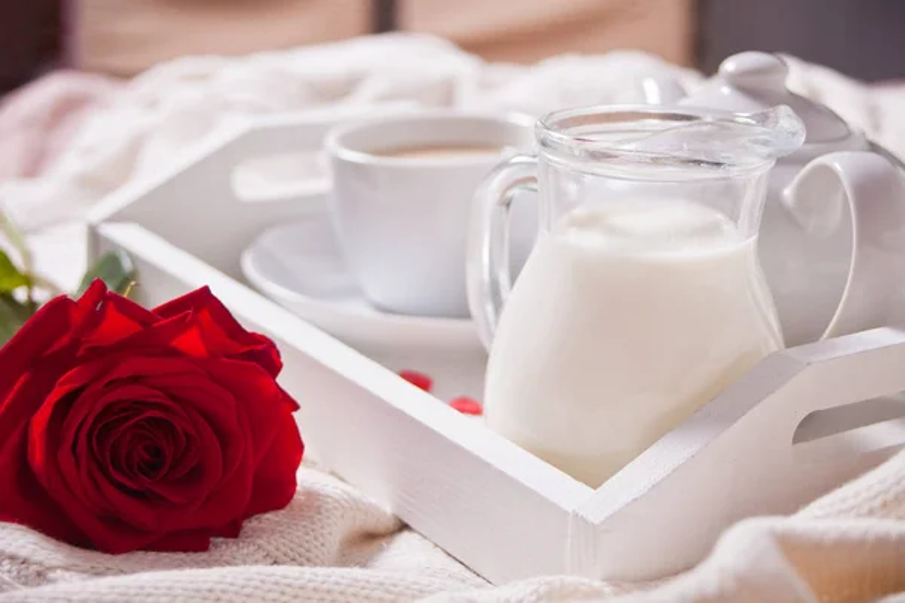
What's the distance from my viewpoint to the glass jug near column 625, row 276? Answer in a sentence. The z-distance from the camera to the glass jug near column 625, row 276 is 0.629 m.
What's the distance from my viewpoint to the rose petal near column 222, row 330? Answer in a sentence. The z-distance from the camera to the rose petal near column 222, row 330 is 0.676 m.
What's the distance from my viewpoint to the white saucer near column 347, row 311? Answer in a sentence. The z-distance from the camera to the white saucer near column 347, row 311 is 0.793 m.
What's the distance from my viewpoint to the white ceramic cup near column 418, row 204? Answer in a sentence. The z-distance from the camera to the white ceramic cup near column 418, row 204 is 0.817 m.
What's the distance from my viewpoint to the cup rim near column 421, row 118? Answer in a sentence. The z-distance from the camera to the cup rim near column 421, row 118 is 0.899 m.
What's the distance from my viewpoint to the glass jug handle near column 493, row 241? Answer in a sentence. The z-distance from the camera to the glass jug handle near column 493, row 241 is 0.711 m.
